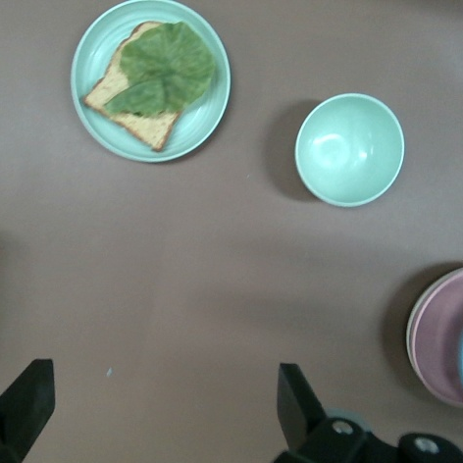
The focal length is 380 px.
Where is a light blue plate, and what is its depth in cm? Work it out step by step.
Location: (112, 28)
Edges: (71, 80), (230, 80)
Size in the image = 230 - 71 = 159 px
Real size ≈ 20.0 cm
Distance from the camera = focal length * real size / size in the image = 380 * 20.0 / 159 = 47.8 cm
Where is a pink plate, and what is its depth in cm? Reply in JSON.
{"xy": [445, 308], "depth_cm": 48.4}
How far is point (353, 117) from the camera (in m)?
0.484
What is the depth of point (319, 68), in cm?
49.8
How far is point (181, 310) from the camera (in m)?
0.534
